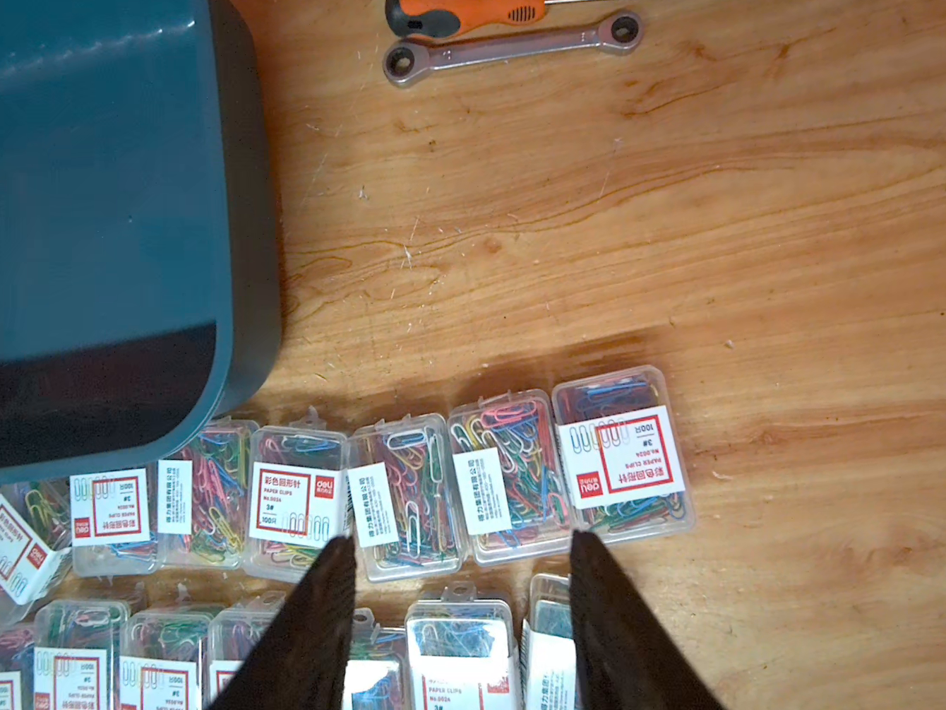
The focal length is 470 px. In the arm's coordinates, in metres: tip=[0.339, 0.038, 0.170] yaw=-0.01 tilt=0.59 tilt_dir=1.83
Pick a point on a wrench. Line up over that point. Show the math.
Wrench: pixel (415, 58)
Spot straight below the gripper: (516, 435)
Offset right in the image ~ -0.055 m
Offset up in the image ~ 0.185 m
Image right, in the arm's axes = (cos(yaw), sin(yaw)) = (cos(-0.01), sin(-0.01)) = (1.000, -0.010)
Image up, in the arm's axes = (-sin(yaw), cos(yaw)) = (0.010, 1.000)
Move = offset right * image right + offset up * image up = -0.055 * (1.000, -0.010) + 0.185 * (0.010, 1.000) = (-0.053, 0.186) m
Goal = tip + move = (0.339, 0.038) + (-0.053, 0.186) = (0.286, 0.224) m
Length of the move = sqrt((-0.053)**2 + 0.186**2) = 0.193 m
Lined up to begin with (within 0.02 m)? 0.193 >= 0.02, so no
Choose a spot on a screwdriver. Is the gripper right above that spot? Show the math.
Screwdriver: pixel (443, 11)
Spot straight below the gripper: (516, 435)
Offset right in the image ~ -0.036 m
Offset up in the image ~ 0.199 m
Image right, in the arm's axes = (cos(yaw), sin(yaw)) = (cos(-0.01), sin(-0.01)) = (1.000, -0.010)
Image up, in the arm's axes = (-sin(yaw), cos(yaw)) = (0.010, 1.000)
Move = offset right * image right + offset up * image up = -0.036 * (1.000, -0.010) + 0.199 * (0.010, 1.000) = (-0.034, 0.199) m
Goal = tip + move = (0.339, 0.038) + (-0.034, 0.199) = (0.305, 0.237) m
Length of the move = sqrt((-0.034)**2 + 0.199**2) = 0.202 m
Lined up (within 0.02 m)? 0.202 >= 0.02, so no
